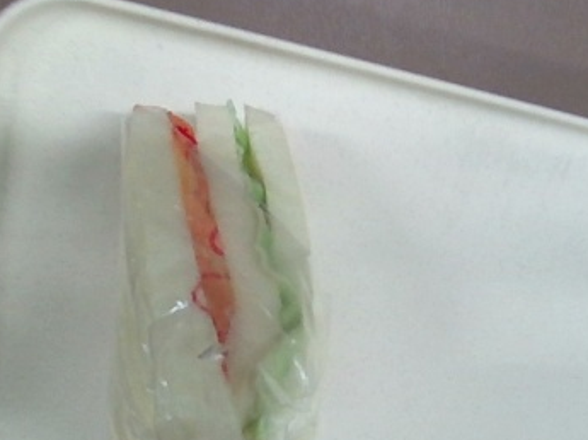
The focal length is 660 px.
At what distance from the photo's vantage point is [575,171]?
0.282 meters

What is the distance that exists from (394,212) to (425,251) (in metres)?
0.023

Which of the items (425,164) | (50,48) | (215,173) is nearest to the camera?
(215,173)

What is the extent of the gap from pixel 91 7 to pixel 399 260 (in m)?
0.154

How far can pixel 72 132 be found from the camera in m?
0.249

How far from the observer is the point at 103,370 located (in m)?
0.274

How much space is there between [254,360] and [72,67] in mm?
154

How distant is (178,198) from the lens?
157 millimetres

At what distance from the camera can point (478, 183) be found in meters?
0.277

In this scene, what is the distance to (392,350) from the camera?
0.291m

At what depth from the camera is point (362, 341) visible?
0.943 feet

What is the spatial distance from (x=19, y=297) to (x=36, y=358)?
0.027m

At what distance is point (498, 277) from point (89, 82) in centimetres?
18.6

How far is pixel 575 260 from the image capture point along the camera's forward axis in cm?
29.3

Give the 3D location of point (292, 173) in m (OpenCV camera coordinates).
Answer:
(0.000, -0.018, 0.262)

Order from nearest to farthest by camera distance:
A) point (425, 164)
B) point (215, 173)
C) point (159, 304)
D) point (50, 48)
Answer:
point (159, 304), point (215, 173), point (50, 48), point (425, 164)

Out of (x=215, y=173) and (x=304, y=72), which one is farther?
(x=304, y=72)

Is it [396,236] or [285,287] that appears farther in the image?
[396,236]

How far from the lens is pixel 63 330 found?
267 mm

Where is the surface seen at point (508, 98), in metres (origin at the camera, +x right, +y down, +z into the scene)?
(0.088, -0.050, 0.272)

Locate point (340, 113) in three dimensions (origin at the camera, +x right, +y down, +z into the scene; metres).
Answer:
(0.018, -0.041, 0.261)

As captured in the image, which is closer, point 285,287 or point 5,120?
point 285,287

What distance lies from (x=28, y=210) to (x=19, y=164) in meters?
0.018
